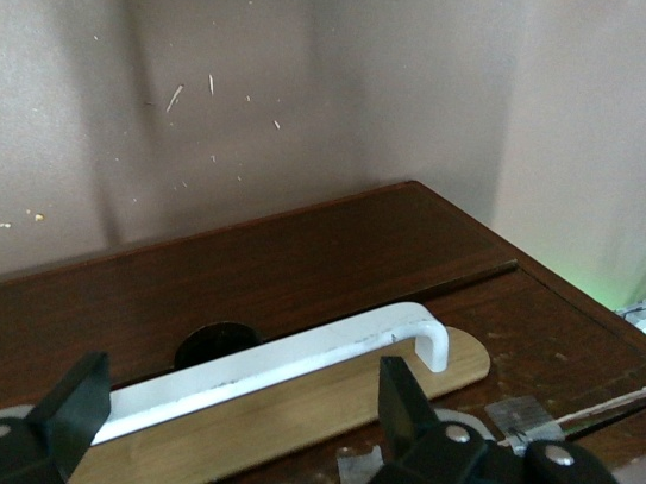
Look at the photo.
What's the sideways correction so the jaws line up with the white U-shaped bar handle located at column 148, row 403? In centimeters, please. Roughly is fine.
left: 3 cm
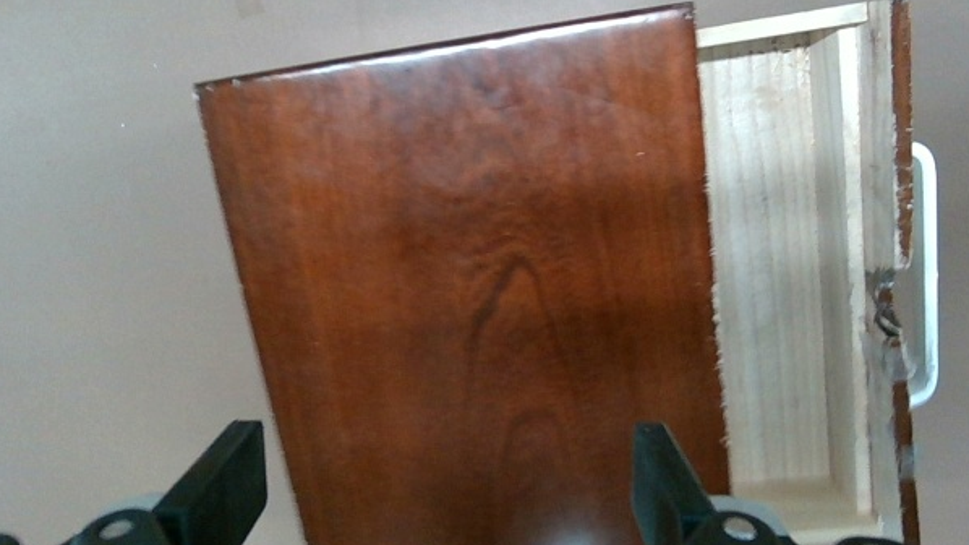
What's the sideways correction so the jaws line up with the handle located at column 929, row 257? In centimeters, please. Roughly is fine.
right: 26 cm
